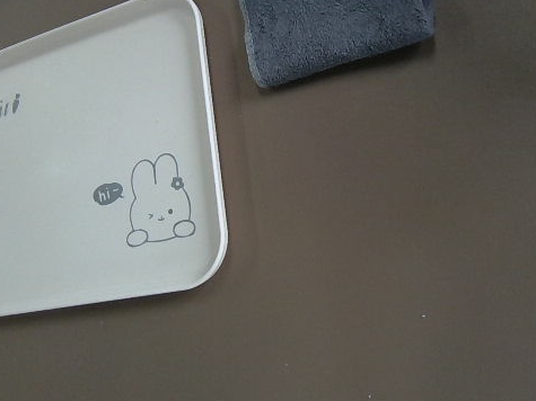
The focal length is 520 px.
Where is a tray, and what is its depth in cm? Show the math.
Location: (89, 193)
Edges: (60, 27), (93, 302)
Size in pixels = √((93 − 60)² + (302 − 27)²) = 277 px
Physical size ≈ 22.4 cm
Distance from the camera = focal length × physical size ÷ size in pixels = 520 × 22.4 ÷ 277 = 42.1 cm
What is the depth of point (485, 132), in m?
0.30
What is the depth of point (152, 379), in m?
0.37
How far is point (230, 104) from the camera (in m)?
0.37
